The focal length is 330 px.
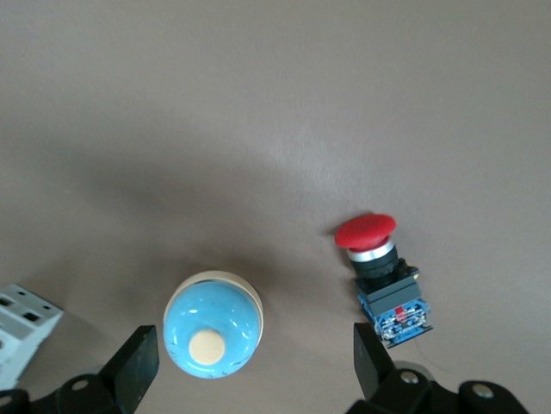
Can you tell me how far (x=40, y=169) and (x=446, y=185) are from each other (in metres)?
0.260

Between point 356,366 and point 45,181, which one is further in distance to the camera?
point 45,181

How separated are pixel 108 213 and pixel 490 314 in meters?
0.269

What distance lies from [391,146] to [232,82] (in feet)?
0.358

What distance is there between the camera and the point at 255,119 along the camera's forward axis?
0.209 m

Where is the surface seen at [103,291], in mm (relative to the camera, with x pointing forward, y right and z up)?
(215, -113, -54)

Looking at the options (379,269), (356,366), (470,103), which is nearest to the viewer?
(356,366)

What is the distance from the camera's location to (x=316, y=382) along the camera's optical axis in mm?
232

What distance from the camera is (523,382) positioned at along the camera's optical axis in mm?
242

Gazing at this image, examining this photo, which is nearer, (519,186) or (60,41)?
(60,41)

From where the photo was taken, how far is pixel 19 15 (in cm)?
19.3

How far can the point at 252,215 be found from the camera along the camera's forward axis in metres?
0.216

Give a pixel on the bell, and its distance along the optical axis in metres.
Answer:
(213, 324), 0.187 metres

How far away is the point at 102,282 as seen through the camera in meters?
0.214

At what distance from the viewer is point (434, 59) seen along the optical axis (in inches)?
8.32

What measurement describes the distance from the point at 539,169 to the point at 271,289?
0.199m

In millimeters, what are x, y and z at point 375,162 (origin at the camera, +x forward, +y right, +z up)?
(217, 64, 30)

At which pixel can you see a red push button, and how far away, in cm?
[379,276], 19.7 cm

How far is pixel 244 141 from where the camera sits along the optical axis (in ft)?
0.688
